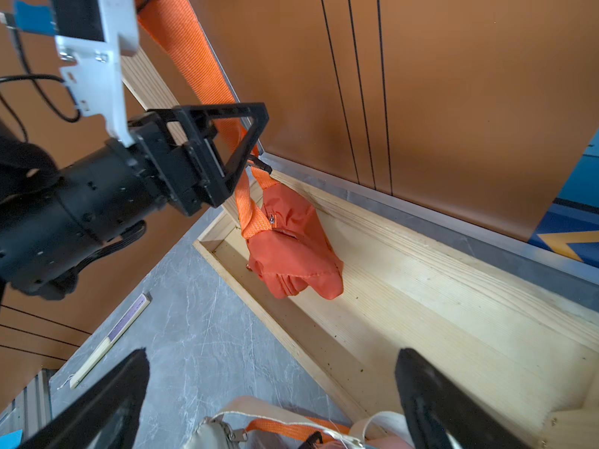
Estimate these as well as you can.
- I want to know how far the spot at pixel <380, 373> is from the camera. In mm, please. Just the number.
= 345
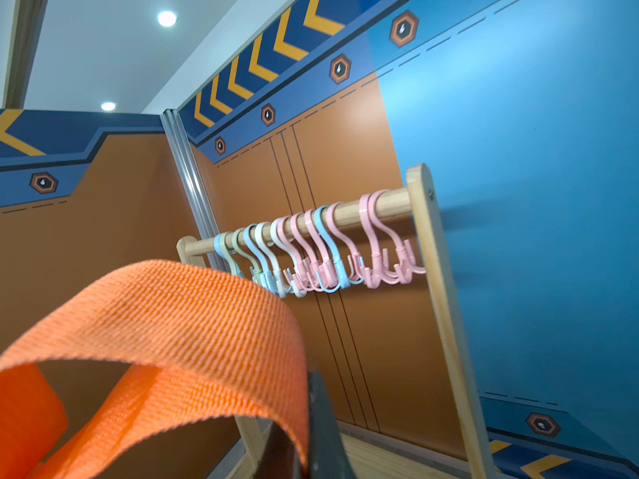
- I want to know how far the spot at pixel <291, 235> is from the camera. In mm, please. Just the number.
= 390
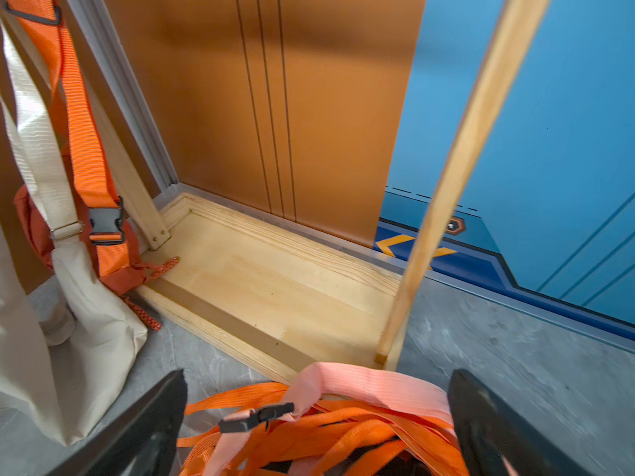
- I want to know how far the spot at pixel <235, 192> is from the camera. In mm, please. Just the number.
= 703
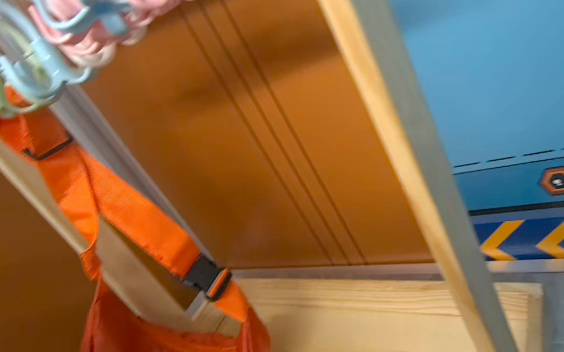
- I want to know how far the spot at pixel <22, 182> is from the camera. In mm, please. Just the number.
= 561
